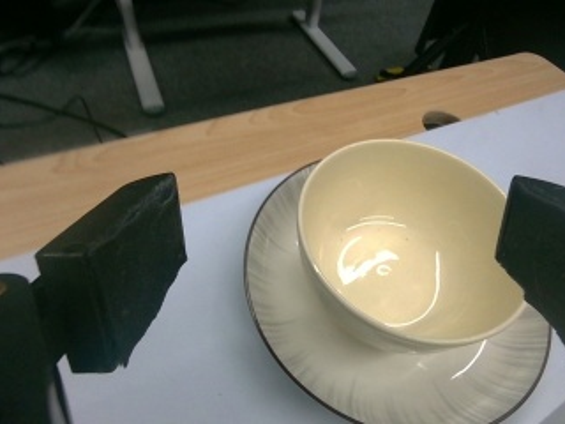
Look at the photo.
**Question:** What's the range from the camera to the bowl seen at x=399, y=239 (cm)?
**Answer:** 25.3

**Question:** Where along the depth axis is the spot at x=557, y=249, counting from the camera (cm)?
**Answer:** 7.5

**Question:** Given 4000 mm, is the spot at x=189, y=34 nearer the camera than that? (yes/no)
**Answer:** yes

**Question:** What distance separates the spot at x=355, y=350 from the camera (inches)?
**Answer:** 8.3

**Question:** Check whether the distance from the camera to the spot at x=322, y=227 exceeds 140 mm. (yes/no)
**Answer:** yes

